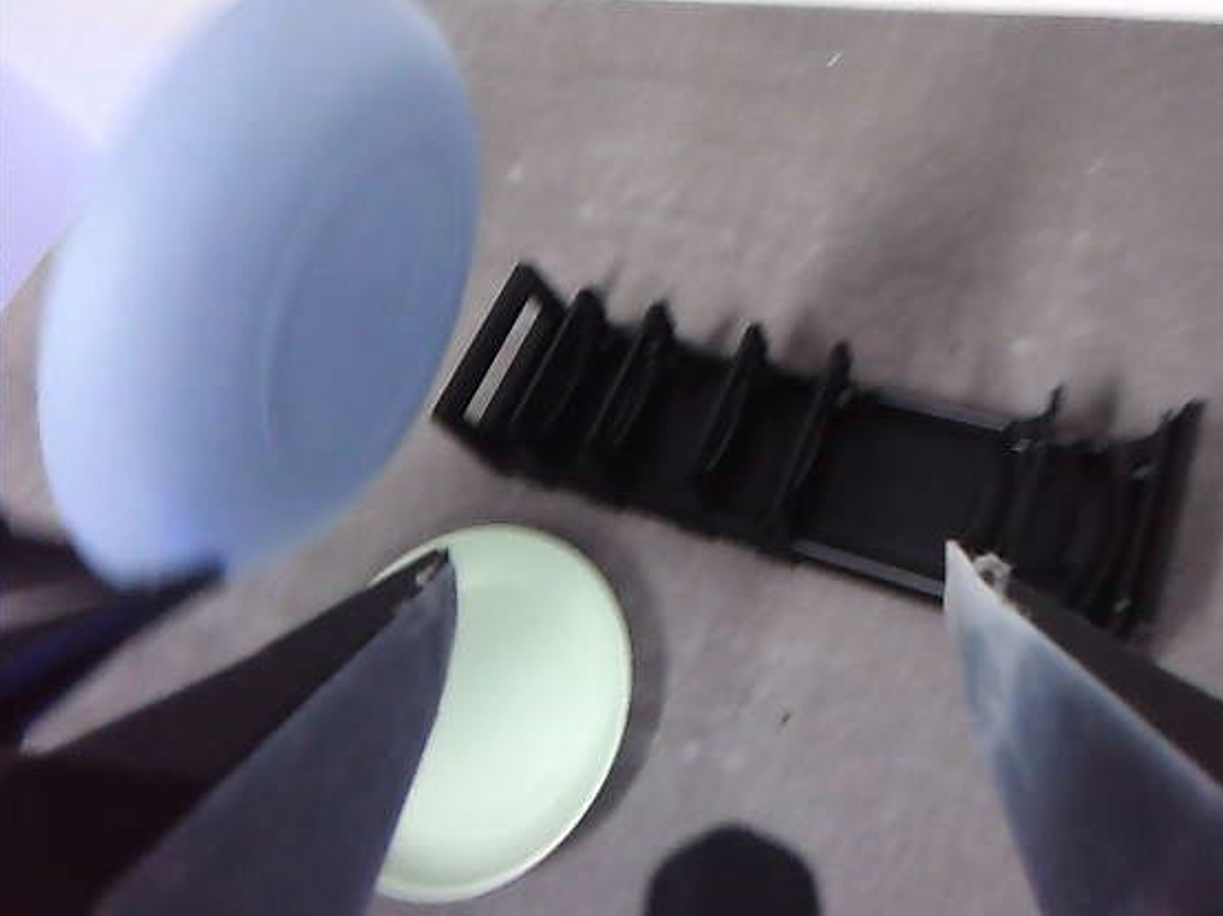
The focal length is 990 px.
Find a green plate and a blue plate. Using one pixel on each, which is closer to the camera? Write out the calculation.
Green plate: at (515, 705), depth ≈ 56.7 cm
Blue plate: at (263, 263), depth ≈ 27.4 cm
Compare the depths: 27.4 < 56.7
Closer: blue plate
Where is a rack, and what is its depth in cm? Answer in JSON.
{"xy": [813, 440], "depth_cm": 57.0}
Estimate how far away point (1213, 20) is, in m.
0.672
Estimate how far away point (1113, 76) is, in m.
0.671
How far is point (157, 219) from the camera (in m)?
0.254
